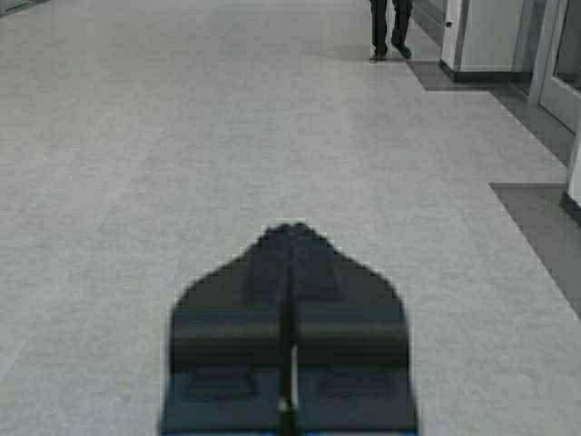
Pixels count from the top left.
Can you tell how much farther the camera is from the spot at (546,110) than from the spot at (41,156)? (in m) Something like 0.89 m.
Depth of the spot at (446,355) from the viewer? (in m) I'd estimate 1.75 m.
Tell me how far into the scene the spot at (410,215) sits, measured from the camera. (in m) It's about 2.56 m away.
